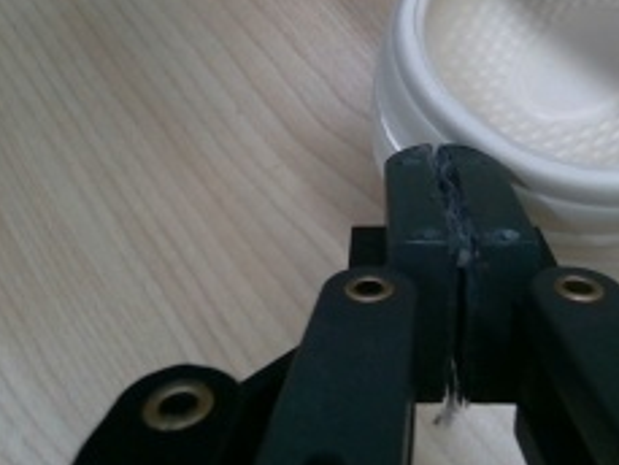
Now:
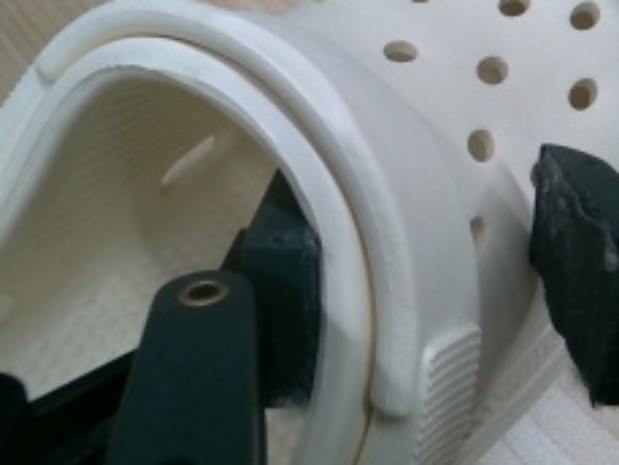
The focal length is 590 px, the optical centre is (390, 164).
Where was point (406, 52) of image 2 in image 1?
out of view
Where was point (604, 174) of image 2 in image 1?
on the gripper
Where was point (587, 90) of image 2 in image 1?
out of view
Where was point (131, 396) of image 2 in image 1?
on the gripper
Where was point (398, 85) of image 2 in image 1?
out of view
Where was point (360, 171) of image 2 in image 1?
out of view
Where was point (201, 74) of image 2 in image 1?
moved
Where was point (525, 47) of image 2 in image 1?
out of view
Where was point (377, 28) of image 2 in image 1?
out of view
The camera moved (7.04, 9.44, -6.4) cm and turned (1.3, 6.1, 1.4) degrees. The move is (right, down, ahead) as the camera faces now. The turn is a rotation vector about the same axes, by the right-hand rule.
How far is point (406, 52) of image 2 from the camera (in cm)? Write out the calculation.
In image 1: out of view, so can't triangulate
Estimated depth: about 10.8 cm
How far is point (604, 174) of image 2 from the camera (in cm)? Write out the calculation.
In image 1: it moves with the camera, so can't triangulate
Estimated depth: about 8.8 cm
